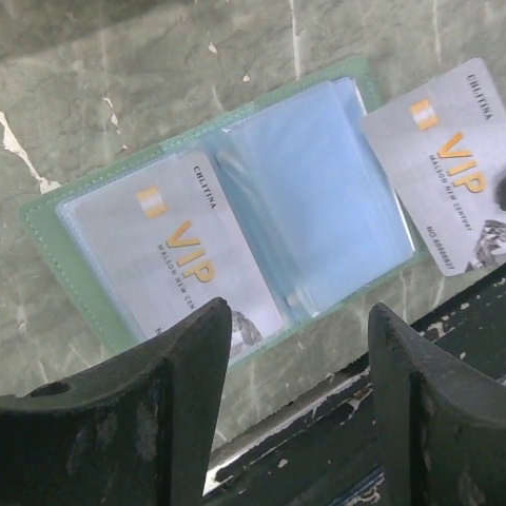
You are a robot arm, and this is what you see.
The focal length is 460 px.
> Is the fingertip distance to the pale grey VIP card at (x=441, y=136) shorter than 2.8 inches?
No
